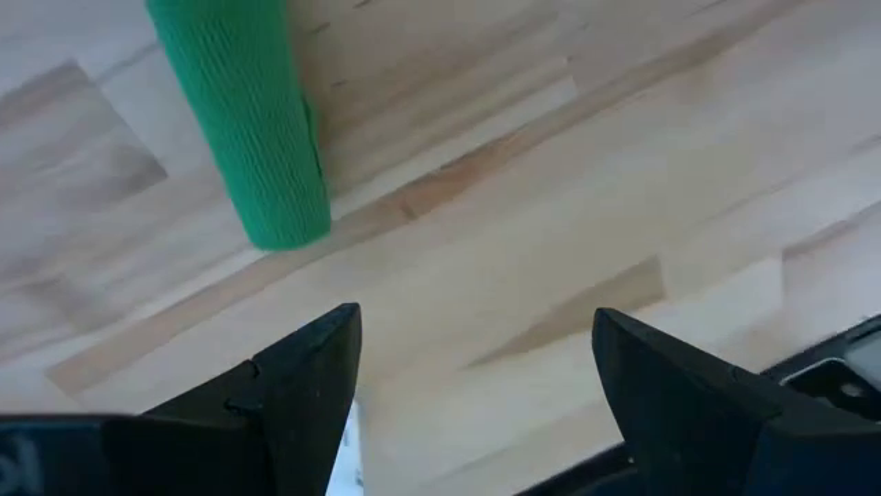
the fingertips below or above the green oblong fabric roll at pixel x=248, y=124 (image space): below
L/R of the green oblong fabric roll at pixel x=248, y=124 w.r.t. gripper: left
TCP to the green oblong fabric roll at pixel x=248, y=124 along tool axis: 1.8 inches
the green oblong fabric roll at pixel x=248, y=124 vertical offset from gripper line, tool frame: up 1.8 inches
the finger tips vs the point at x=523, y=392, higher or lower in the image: higher
